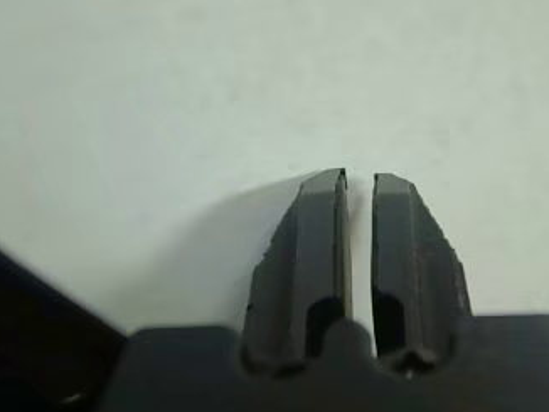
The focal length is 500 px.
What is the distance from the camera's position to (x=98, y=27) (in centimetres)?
9.8

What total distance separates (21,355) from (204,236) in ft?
0.12

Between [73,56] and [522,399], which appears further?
[73,56]

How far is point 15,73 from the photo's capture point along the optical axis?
0.301 feet

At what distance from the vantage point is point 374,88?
12.4 centimetres

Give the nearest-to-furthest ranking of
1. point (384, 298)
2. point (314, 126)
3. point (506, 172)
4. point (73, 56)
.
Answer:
point (384, 298) → point (73, 56) → point (314, 126) → point (506, 172)

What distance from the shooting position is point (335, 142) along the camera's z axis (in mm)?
118

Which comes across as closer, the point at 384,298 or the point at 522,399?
the point at 522,399

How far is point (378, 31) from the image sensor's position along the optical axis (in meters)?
0.12

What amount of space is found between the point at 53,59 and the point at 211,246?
0.04 m

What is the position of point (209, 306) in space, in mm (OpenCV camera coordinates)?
(-13, 20, 103)

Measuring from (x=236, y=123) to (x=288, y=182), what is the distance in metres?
0.02

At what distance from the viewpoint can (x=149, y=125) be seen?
100mm

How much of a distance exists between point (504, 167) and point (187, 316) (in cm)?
10.1

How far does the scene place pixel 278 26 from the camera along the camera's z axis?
11.3 centimetres

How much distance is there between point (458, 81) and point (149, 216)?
0.09 m

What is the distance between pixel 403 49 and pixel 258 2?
0.134 ft

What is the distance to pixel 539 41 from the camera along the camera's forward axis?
0.15 metres

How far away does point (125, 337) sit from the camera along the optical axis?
0.306 feet

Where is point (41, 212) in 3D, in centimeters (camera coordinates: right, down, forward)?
(-3.9, 0.1, 9.2)

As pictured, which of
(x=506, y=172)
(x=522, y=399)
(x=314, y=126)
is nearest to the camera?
(x=522, y=399)

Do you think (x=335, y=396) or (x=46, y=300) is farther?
(x=46, y=300)

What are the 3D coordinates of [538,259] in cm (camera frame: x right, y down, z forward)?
(8.3, 1.7, 14.7)
